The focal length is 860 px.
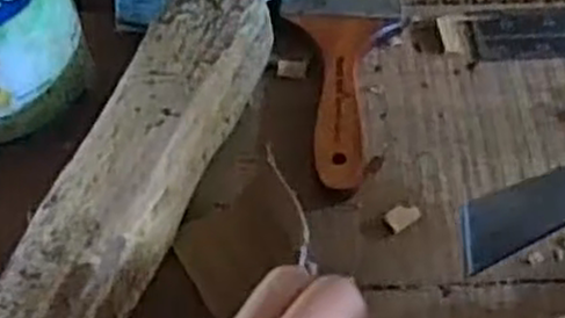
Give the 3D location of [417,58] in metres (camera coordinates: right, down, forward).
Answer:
(0.077, -0.057, 0.490)

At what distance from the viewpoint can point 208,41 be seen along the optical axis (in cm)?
43.0

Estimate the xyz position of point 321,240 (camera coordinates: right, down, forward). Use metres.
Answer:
(0.019, 0.039, 0.409)

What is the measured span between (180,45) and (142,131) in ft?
0.176

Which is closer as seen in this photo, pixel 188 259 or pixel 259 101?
pixel 188 259

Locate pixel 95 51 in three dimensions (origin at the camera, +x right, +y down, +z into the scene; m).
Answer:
(-0.107, -0.062, 0.506)

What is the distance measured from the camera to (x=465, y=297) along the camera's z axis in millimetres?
386

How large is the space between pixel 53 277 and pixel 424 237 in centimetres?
16.8

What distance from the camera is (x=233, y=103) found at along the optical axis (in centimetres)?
44.2

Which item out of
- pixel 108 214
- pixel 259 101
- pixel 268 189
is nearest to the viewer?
pixel 108 214

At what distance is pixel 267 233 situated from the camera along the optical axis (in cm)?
40.7

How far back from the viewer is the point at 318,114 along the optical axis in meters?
0.449

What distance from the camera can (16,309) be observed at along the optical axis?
1.139 ft

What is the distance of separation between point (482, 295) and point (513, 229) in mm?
52

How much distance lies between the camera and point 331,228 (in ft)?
1.360

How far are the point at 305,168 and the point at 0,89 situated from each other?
0.153 metres

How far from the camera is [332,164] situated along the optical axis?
430 mm

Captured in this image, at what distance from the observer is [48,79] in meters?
0.442

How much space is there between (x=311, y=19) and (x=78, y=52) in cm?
13.0

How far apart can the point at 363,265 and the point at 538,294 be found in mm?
81

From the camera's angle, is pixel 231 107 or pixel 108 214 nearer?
pixel 108 214

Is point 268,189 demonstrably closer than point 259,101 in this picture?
Yes

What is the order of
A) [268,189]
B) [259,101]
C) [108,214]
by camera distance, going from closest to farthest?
[108,214] < [268,189] < [259,101]
